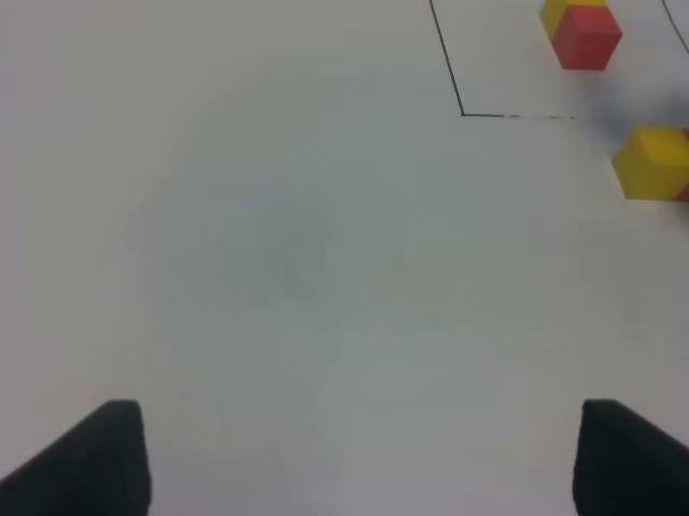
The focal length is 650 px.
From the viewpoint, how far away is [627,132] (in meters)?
0.55

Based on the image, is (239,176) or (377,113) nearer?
(239,176)

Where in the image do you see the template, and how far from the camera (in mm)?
[506, 65], 588 mm

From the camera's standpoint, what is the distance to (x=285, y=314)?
40.4cm

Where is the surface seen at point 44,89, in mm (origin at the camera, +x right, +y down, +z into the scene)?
(-231, -130, 497)

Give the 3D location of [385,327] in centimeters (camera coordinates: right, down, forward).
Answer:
(2.2, 4.1, 40.7)

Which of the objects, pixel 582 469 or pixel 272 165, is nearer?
pixel 582 469

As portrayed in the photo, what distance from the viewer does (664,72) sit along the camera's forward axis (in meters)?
0.61

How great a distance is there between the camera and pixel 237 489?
1.107 feet

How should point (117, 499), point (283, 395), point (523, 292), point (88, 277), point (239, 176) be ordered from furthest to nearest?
point (239, 176) → point (523, 292) → point (88, 277) → point (283, 395) → point (117, 499)

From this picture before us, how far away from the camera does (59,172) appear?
450mm

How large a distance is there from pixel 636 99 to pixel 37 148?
1.608 feet

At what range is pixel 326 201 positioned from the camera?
465 millimetres

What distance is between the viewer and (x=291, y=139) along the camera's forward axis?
49.8 cm

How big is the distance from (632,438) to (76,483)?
0.274ft

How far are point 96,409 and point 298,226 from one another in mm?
173

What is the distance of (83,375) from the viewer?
36.4 centimetres

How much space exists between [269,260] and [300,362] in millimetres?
77
